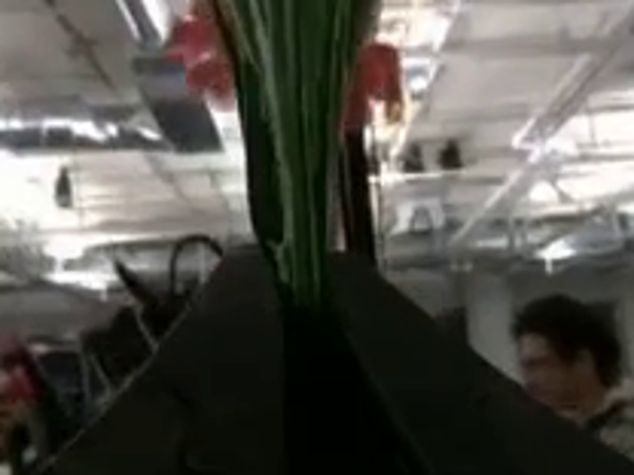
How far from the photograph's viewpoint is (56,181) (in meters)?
5.502

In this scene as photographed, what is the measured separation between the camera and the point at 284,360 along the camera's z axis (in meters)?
0.080

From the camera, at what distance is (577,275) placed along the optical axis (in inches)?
214.89

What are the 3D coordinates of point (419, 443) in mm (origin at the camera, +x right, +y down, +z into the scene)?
(7, 14, 69)

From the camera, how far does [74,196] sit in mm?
5553

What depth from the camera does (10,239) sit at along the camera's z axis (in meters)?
5.478

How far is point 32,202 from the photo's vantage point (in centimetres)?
549.4

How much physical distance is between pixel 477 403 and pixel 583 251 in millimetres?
5587

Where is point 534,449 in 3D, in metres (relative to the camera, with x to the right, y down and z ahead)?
(0.014, 0.014, 0.068)

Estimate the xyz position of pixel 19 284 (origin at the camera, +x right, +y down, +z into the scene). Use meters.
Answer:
(-1.677, 0.265, 5.463)

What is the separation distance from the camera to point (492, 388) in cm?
7.7

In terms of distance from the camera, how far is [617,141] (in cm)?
552.5

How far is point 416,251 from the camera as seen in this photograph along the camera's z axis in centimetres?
550.7

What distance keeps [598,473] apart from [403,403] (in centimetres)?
1.4
